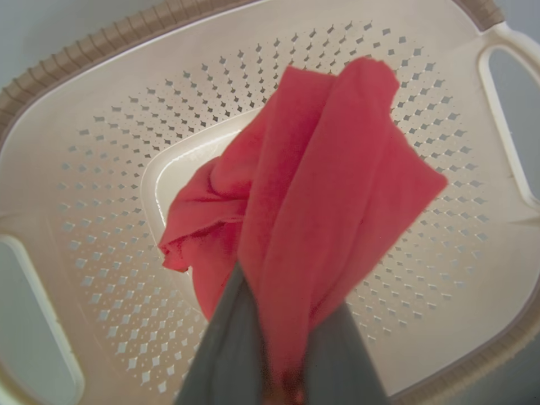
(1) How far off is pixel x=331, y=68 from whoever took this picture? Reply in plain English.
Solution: Its depth is about 21.2 cm.
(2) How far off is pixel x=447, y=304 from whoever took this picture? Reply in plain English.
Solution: Its depth is about 19.9 cm.
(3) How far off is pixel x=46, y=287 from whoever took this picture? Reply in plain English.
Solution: Its depth is about 15.5 cm.
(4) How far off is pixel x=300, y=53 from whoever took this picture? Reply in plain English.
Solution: Its depth is about 19.1 cm.
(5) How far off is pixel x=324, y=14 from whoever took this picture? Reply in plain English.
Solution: Its depth is about 16.3 cm.
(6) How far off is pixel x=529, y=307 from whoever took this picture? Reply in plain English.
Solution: Its depth is about 15.7 cm.
